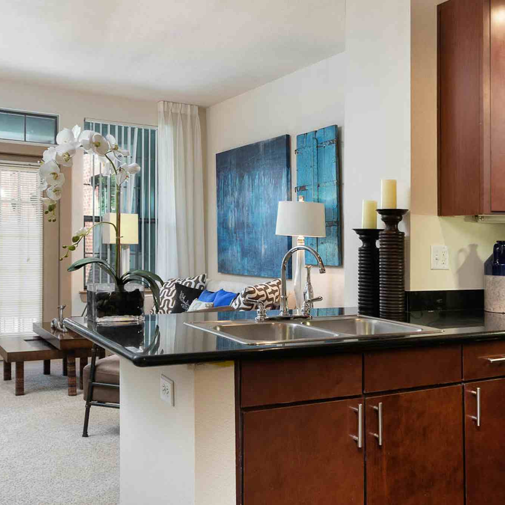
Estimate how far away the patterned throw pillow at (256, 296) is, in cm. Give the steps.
Endpoints: (233, 300), (280, 297)
True size ≈ 31.8 cm
Size in pixels = √((280 - 233)² + (300 - 297)²) = 47 px
Focal length ≈ 680 px
Distance = focal length × true size / size in pixels = 680 × 31.8 / 47 = 460.1 cm
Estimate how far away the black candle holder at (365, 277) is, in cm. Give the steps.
Endpoints: (367, 228), (367, 315)
True size ≈ 34.5 cm
Size in pixels = 315 - 228 = 87 px
Distance = focal length × true size / size in pixels = 680 × 34.5 / 87 = 269.7 cm
